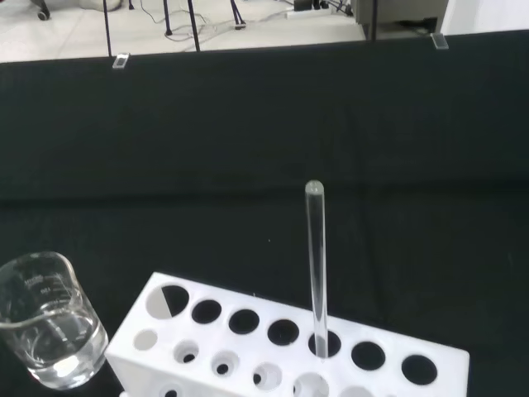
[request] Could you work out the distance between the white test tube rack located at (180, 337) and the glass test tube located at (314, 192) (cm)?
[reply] 18.4 cm
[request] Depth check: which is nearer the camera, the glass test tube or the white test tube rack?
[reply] The glass test tube
